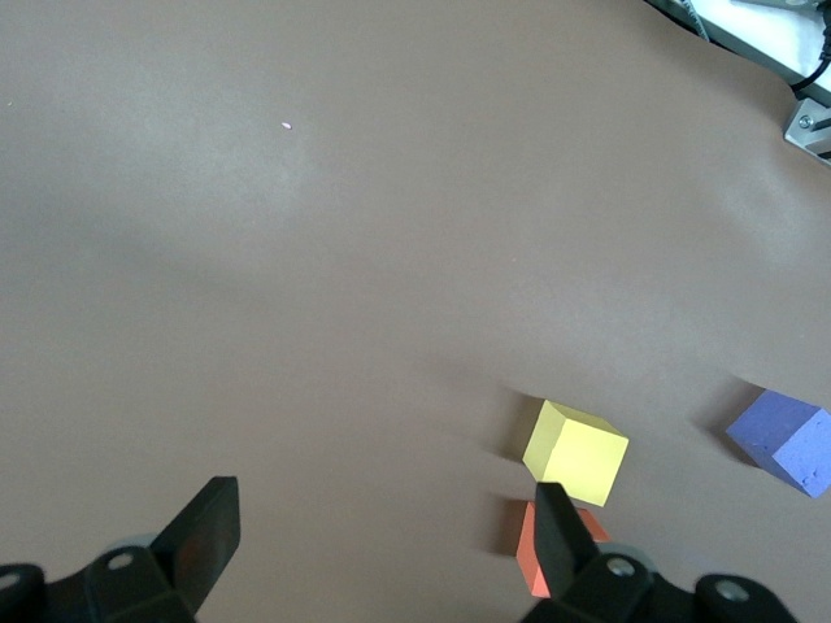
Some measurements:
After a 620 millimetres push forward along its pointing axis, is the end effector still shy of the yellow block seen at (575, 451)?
no
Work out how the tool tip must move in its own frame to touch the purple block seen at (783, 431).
right 332 millimetres / down 63 millimetres / forward 273 millimetres
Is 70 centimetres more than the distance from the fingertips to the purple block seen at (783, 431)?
yes
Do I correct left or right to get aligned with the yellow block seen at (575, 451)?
right
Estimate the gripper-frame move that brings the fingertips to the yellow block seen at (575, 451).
right 141 millimetres / down 73 millimetres / forward 253 millimetres
